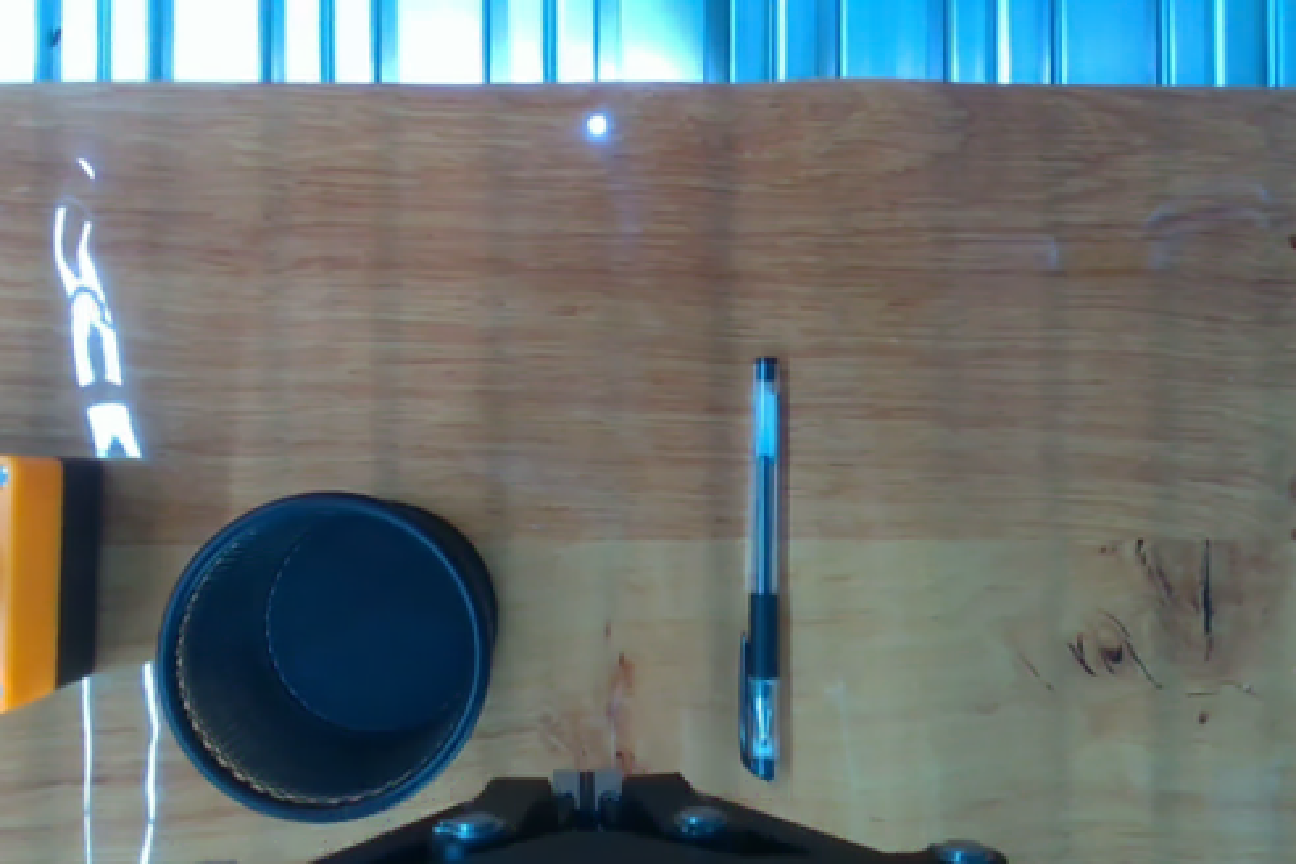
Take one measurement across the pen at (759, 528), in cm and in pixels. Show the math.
Actual size ≈ 14.3 cm
Opposite edges: (759, 359), (759, 775)
Size in pixels = 775 − 359 = 416 px
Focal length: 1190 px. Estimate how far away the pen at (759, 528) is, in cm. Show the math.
Distance = focal length × actual size / size in pixels = 1190 × 14.3 / 416 = 40.9 cm
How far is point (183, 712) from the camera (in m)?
0.315
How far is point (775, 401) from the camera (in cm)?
41.1
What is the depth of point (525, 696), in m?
0.410
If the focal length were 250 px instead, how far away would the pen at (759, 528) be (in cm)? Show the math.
Distance = focal length × actual size / size in pixels = 250 × 14.3 / 416 = 8.6 cm
